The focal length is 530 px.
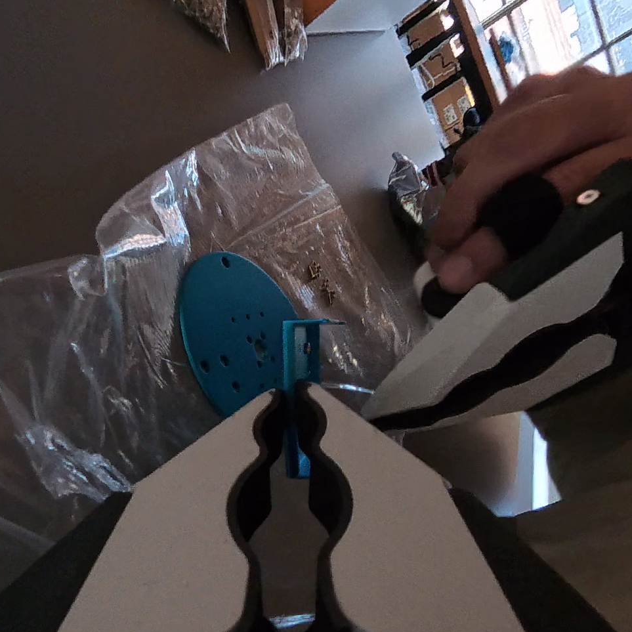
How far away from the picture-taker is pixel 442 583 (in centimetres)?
7.1

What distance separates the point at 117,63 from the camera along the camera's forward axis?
0.682 ft

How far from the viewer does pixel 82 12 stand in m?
0.203

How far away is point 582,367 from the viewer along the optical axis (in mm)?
213

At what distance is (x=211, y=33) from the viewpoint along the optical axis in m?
0.284

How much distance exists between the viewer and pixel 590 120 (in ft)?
0.678

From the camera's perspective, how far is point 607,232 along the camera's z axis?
0.589 ft

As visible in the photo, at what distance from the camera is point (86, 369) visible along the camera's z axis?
0.134 m

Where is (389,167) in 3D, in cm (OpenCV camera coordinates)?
(6.0, -11.1, 48.5)

